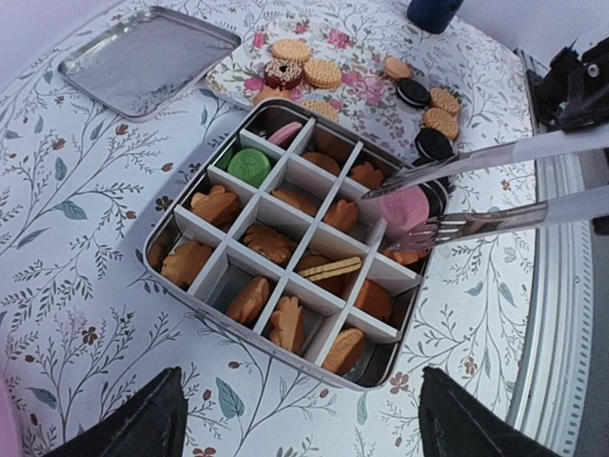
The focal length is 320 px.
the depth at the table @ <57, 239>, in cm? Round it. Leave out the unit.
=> 23
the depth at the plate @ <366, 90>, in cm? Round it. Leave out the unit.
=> 37
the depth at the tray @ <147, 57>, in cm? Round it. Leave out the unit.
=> 34
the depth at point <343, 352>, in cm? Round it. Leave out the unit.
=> 22
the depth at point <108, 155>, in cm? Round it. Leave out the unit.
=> 27
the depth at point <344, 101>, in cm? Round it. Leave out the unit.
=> 35
